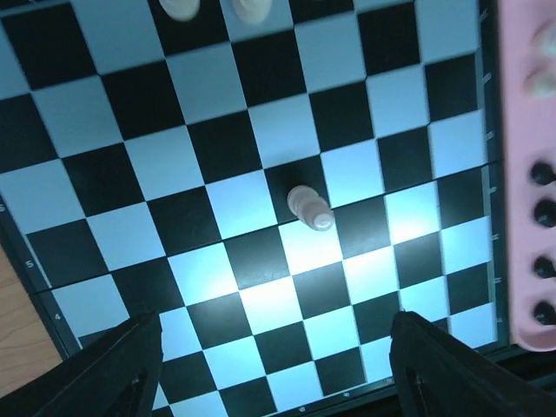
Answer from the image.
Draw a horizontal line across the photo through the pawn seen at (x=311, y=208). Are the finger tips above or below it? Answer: The finger tips appear below the pawn seen at (x=311, y=208) in the photo.
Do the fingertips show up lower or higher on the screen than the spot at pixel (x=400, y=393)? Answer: The fingertips are higher in the photo.
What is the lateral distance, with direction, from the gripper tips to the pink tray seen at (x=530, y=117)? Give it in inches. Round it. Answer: Looks like 6 inches to the right.
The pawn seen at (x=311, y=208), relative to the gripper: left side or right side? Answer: I'm going with right.
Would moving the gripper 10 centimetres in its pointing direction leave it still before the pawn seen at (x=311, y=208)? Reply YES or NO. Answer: NO
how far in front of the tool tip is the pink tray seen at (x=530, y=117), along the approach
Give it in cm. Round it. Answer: 14 centimetres more.
